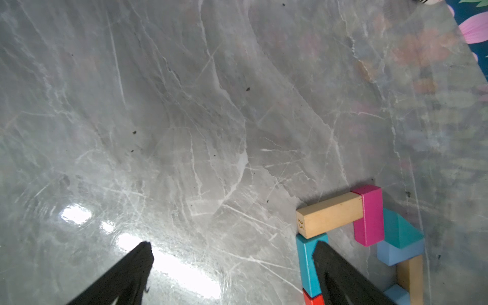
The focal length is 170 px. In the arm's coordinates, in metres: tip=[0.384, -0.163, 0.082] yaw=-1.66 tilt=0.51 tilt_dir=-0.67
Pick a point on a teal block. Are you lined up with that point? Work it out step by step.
Teal block: at (402, 234)
Where the gripper would land: (216, 206)
Gap right in the image: about 0.200 m
Gap up in the image: about -0.039 m
Image right, in the arm's axes = (cos(yaw), sin(yaw)) = (cos(-1.66), sin(-1.66)) = (-0.089, -0.996)
Image up, in the arm's axes = (-sin(yaw), cos(yaw)) = (0.996, -0.089)
Move = gap right * image right + gap up * image up = 0.200 * (-0.089, -0.996) + (-0.039) * (0.996, -0.089) = (-0.057, -0.196) m
Goal = tip + move = (0.384, -0.163) + (-0.057, -0.196) = (0.327, -0.359) m
Distance to move = sqrt((-0.057)^2 + (-0.196)^2) = 0.204 m
Lined up (within 0.02 m)? 0.204 >= 0.02, so no
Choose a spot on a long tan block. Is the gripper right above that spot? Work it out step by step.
Long tan block: at (336, 212)
Where the gripper would land: (216, 206)
Gap right in the image: about 0.126 m
Gap up in the image: about -0.013 m
Image right, in the arm's axes = (cos(yaw), sin(yaw)) = (cos(-1.66), sin(-1.66)) = (-0.089, -0.996)
Image up, in the arm's axes = (-sin(yaw), cos(yaw)) = (0.996, -0.089)
Move = gap right * image right + gap up * image up = 0.126 * (-0.089, -0.996) + (-0.013) * (0.996, -0.089) = (-0.024, -0.124) m
Goal = tip + move = (0.384, -0.163) + (-0.024, -0.124) = (0.360, -0.287) m
Distance to move = sqrt((-0.024)^2 + (-0.124)^2) = 0.126 m
Lined up (within 0.02 m)? 0.126 >= 0.02, so no
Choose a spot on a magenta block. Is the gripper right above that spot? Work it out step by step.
Magenta block: at (368, 226)
Where the gripper would land: (216, 206)
Gap right in the image: about 0.172 m
Gap up in the image: about -0.033 m
Image right, in the arm's axes = (cos(yaw), sin(yaw)) = (cos(-1.66), sin(-1.66)) = (-0.089, -0.996)
Image up, in the arm's axes = (-sin(yaw), cos(yaw)) = (0.996, -0.089)
Move = gap right * image right + gap up * image up = 0.172 * (-0.089, -0.996) + (-0.033) * (0.996, -0.089) = (-0.048, -0.168) m
Goal = tip + move = (0.384, -0.163) + (-0.048, -0.168) = (0.336, -0.331) m
Distance to move = sqrt((-0.048)^2 + (-0.168)^2) = 0.175 m
Lined up (within 0.02 m)? 0.175 >= 0.02, so no
